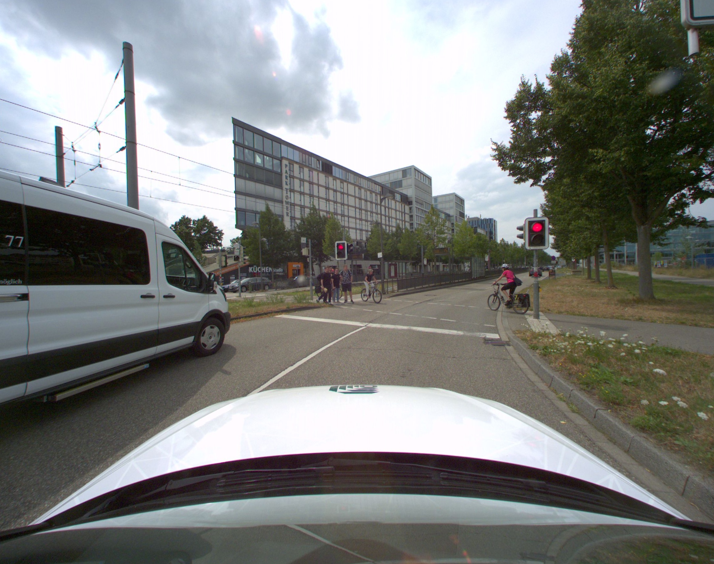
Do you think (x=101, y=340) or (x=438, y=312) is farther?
(x=438, y=312)

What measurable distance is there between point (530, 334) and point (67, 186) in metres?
7.99

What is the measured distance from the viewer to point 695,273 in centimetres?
3255

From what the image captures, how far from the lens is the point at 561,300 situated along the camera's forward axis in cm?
1375

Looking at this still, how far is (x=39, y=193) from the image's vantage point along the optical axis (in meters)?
2.72

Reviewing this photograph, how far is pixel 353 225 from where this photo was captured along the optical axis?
79.0m

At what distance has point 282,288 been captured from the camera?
27919 millimetres

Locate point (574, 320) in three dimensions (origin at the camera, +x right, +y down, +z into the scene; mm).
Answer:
(6514, 1128, 9030)

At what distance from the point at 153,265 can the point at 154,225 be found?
0.58m

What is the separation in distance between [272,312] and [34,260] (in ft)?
25.5

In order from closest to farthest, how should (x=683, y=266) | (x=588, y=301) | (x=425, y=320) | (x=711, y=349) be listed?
(x=711, y=349) → (x=425, y=320) → (x=588, y=301) → (x=683, y=266)

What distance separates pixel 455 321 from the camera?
9.04 metres

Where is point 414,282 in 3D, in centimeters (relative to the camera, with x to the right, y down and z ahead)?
(430, 5, 2241)

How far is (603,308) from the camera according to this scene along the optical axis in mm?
11098

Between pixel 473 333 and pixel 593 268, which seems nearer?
pixel 473 333

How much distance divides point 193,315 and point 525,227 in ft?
31.2

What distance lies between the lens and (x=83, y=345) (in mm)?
3039

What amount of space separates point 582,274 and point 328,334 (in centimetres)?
5332

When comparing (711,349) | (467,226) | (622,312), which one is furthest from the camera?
(467,226)

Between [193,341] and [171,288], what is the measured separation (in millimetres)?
1042

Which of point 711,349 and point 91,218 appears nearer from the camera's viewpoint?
point 91,218

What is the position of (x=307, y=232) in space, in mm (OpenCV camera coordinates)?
(-7919, -7711, 46322)

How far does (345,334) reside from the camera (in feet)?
23.6
